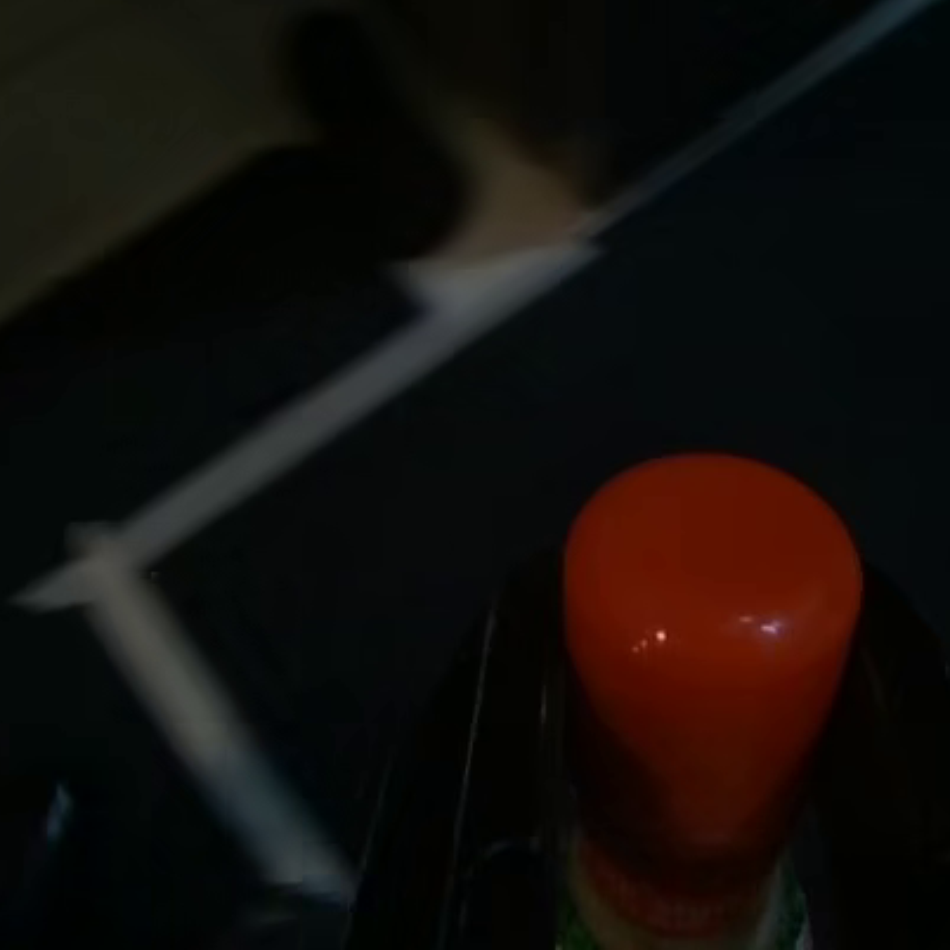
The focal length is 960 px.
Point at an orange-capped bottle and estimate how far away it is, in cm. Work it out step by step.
Pixel: (712, 577)
Edges: (575, 701), (830, 701)
Apparent size = 830 - 575 = 255 px
Real size ~ 2.0 cm
Depth = focal length * real size / apparent size = 960 * 2.0 / 255 = 7.5 cm
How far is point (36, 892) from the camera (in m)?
0.511
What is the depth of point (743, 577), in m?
0.072
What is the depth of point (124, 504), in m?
0.571
